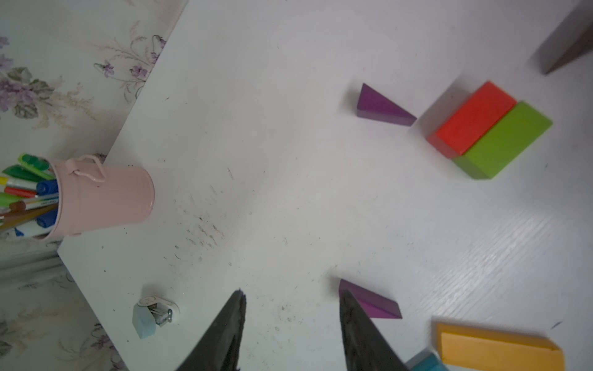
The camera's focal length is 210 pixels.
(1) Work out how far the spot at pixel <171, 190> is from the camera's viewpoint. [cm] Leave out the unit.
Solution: 33.1
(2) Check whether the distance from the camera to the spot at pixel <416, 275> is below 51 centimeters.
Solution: Yes
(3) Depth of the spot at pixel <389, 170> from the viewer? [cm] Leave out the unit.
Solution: 23.4
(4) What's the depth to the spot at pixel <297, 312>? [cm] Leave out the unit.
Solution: 26.4
